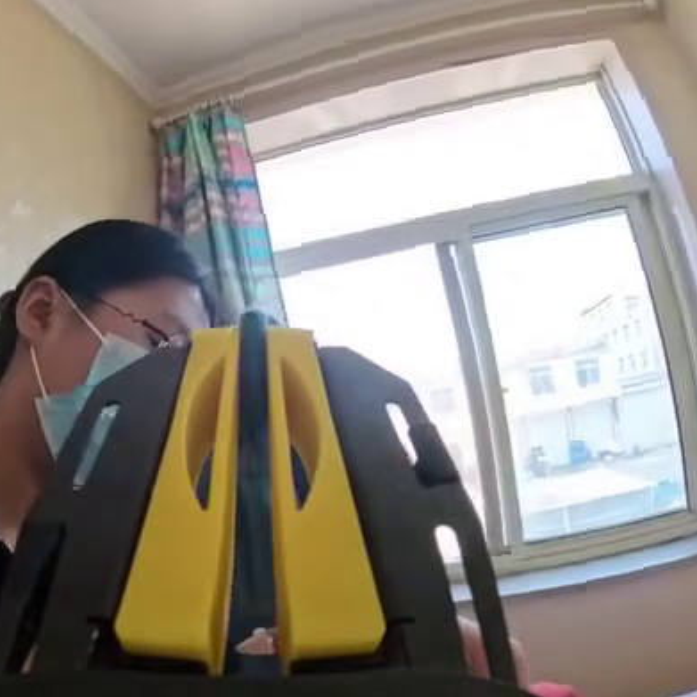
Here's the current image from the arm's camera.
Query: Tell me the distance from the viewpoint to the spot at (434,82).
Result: 195.8 centimeters
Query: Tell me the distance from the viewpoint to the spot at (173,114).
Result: 205.8 centimeters
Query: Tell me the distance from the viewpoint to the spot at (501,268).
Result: 194.6 centimeters
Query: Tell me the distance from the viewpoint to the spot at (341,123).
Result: 218.5 centimeters
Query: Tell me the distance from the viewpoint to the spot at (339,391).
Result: 9.8 centimeters
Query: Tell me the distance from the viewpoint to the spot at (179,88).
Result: 208.5 centimeters
